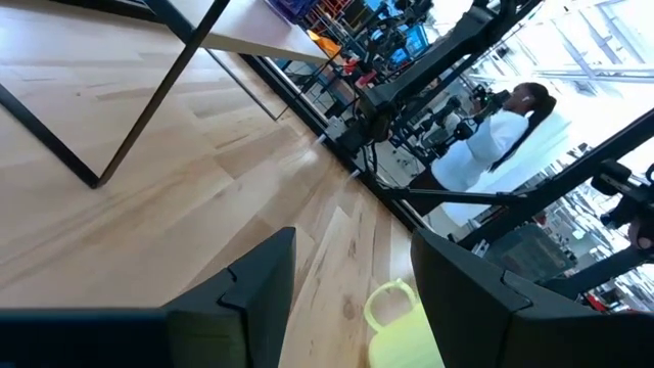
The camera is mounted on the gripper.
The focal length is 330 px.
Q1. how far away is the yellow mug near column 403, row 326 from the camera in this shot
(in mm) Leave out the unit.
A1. 327

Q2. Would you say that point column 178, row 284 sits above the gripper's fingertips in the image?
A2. no

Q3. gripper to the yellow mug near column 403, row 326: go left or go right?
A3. right

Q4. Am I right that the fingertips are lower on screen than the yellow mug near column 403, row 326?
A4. no

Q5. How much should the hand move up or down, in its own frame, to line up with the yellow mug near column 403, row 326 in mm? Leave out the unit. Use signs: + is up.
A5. -187

